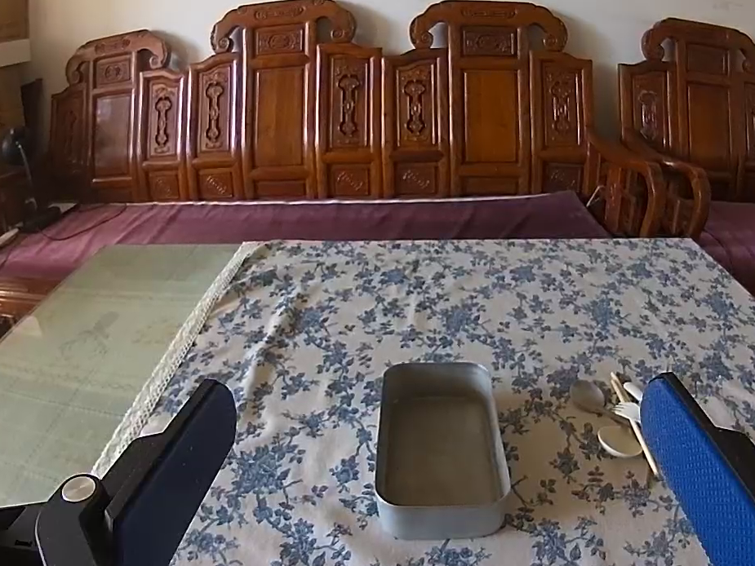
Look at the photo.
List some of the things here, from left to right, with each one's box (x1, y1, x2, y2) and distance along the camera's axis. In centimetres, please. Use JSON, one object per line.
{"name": "black desk lamp", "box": [1, 127, 62, 233], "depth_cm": 132.8}
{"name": "rectangular metal tray", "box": [375, 363, 510, 540], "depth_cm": 48.6}
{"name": "metal spoon", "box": [570, 379, 607, 414], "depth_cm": 58.5}
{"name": "white spoon", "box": [597, 425, 642, 458], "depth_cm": 50.8}

